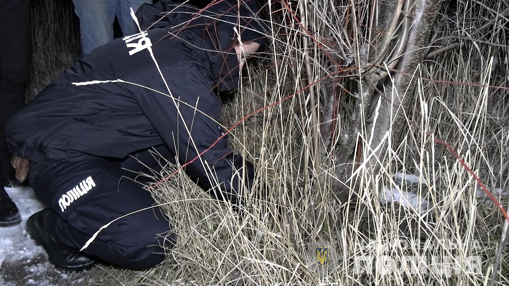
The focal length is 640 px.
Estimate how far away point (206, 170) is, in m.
2.160
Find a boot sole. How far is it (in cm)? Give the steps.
Location: (45, 246)
Edge pixels: (26, 227), (81, 271)
Size in the image = √((81 - 26)² + (271 - 227)²) = 70 px
Actual size ≈ 25.8 cm
Distance = focal length · actual size / size in the image = 640 · 25.8 / 70 = 235.9 cm
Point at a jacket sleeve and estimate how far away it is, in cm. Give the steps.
Location: (197, 133)
Edge pixels: (159, 78), (241, 203)
Size in the image = √((241 - 159)² + (203 - 78)²) = 149 px
Actual size ≈ 50.5 cm
Distance = focal length · actual size / size in the image = 640 · 50.5 / 149 = 216.9 cm
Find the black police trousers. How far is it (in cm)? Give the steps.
Location: (105, 204)
Edge pixels: (30, 168), (174, 243)
Size in the image = √((174 - 30)² + (243 - 168)²) = 162 px
Actual size ≈ 55.9 cm
Distance = focal length · actual size / size in the image = 640 · 55.9 / 162 = 220.8 cm
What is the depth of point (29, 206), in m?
2.562
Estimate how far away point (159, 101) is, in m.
2.151
